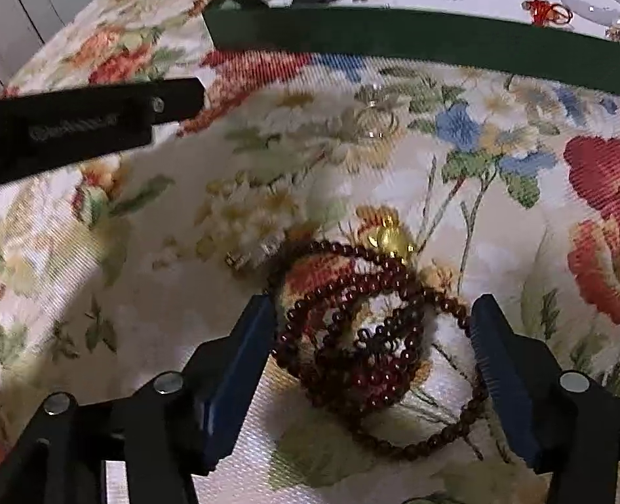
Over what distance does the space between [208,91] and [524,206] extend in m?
0.193

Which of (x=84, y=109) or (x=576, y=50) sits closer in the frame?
(x=84, y=109)

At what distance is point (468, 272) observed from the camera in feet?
0.473

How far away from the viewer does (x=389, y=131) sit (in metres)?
0.186

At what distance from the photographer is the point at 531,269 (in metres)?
0.138

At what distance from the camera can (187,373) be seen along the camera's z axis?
0.287ft

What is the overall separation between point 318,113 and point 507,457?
0.592 feet

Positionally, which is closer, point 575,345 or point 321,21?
point 575,345

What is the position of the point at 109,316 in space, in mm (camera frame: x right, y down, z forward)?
(-95, 32, 171)

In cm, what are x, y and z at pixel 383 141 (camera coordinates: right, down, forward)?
(3.4, -5.2, 18.4)

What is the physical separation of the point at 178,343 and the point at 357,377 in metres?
0.074

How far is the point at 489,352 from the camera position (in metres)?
0.096

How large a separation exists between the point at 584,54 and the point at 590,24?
8.7 cm

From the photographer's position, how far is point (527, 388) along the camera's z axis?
0.072 metres

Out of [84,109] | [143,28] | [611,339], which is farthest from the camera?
[143,28]

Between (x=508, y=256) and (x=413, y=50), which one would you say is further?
(x=413, y=50)

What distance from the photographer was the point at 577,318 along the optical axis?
124mm

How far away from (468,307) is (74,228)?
0.206 meters

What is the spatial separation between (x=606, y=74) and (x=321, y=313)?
7.64 inches

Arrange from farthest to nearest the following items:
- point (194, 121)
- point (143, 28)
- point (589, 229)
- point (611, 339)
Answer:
point (143, 28)
point (194, 121)
point (589, 229)
point (611, 339)

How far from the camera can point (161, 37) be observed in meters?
0.291

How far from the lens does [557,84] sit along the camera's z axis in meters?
0.179

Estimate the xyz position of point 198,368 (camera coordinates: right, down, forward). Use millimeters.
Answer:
(-26, 27, 89)
